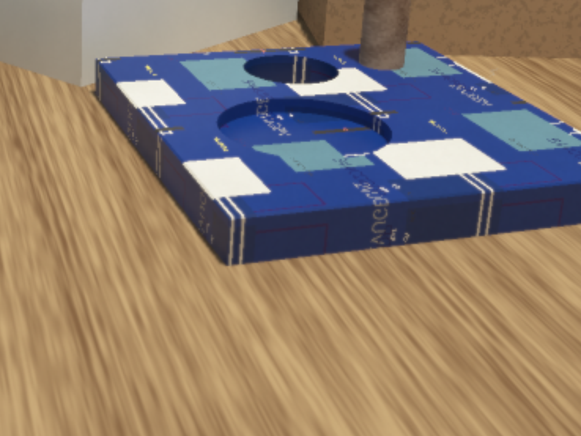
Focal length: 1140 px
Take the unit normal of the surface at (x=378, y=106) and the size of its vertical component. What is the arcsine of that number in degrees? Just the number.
90
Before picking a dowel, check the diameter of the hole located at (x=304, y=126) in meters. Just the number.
0.05
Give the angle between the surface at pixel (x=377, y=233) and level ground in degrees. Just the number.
90
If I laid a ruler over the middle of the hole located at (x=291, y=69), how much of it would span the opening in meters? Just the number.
0.03
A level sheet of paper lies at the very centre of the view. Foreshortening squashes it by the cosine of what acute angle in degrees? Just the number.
65
